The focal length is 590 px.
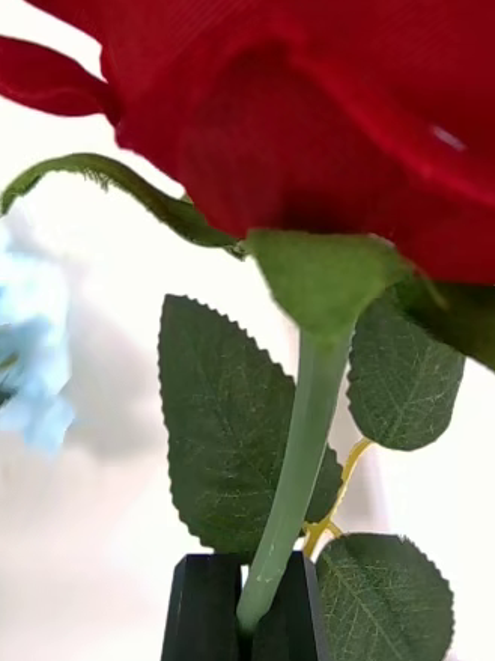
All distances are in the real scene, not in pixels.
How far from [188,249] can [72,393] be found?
9.3cm

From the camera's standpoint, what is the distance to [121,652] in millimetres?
317

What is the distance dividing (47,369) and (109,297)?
0.047m

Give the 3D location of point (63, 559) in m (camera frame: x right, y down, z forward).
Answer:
(-0.094, 0.116, 0.310)

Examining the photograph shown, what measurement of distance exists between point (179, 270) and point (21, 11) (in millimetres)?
149

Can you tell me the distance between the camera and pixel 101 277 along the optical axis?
29.1cm

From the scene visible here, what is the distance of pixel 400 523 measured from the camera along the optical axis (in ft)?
0.995

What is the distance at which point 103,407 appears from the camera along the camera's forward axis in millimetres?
299

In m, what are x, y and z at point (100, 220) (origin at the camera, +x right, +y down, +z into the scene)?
(-0.073, -0.054, 0.287)

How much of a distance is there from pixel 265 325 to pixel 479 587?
0.163 metres

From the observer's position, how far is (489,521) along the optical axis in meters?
0.292

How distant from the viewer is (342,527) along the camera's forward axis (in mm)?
308

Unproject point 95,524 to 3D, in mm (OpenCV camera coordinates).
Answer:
(-77, 98, 308)

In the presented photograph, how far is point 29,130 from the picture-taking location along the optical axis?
0.281 meters

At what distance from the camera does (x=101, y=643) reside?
1.038 ft

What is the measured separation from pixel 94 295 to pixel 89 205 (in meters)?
0.045

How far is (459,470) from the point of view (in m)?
0.289

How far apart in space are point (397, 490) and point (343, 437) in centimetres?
3.6
